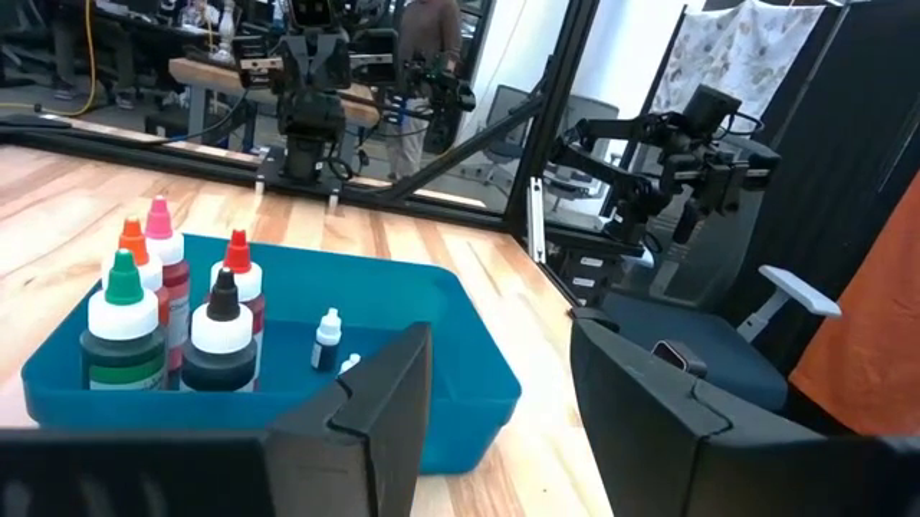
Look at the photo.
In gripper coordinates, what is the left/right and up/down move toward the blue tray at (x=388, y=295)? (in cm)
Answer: 8 cm left, 12 cm down
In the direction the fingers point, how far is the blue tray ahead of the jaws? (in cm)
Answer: About 30 cm
